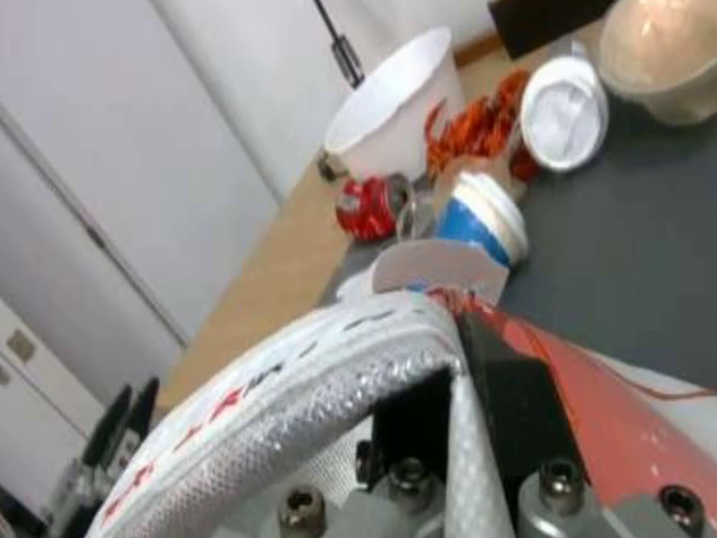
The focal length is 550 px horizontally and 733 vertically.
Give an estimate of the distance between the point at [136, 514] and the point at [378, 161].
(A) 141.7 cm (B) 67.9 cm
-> (B) 67.9 cm
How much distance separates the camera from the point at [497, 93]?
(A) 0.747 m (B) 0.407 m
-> (A) 0.747 m
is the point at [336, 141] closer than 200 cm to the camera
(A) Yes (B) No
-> (A) Yes
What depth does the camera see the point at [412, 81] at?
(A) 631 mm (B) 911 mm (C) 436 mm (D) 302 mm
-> (B) 911 mm
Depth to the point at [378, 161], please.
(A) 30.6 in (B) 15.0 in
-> (A) 30.6 in
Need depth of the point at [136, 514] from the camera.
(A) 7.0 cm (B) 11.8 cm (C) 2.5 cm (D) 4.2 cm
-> (B) 11.8 cm
